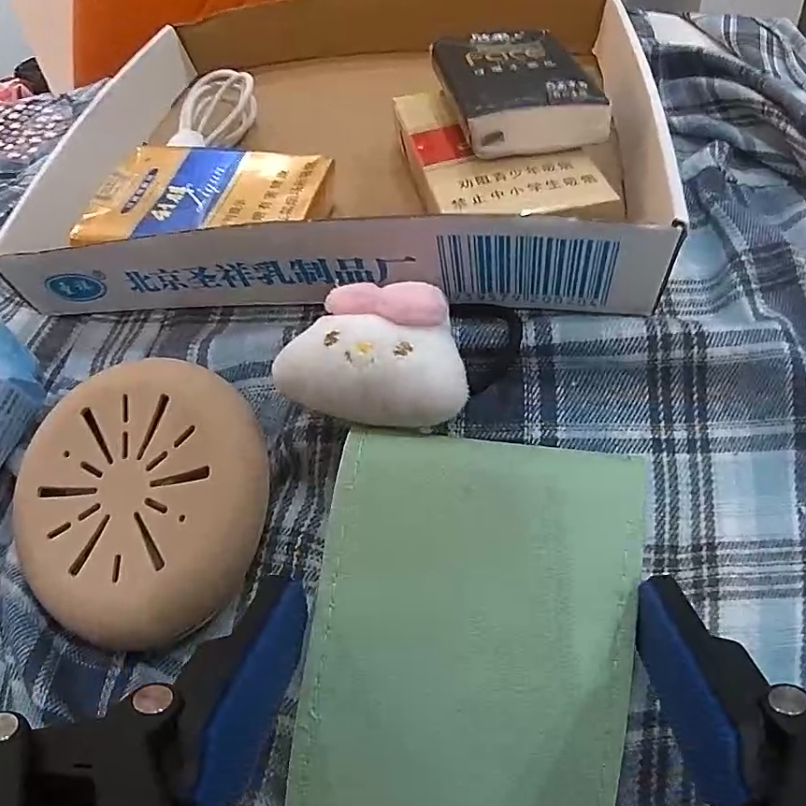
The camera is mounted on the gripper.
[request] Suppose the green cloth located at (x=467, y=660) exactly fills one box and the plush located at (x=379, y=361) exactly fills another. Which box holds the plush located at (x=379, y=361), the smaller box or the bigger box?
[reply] the smaller box
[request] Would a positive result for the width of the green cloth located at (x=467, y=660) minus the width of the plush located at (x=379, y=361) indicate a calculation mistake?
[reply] no
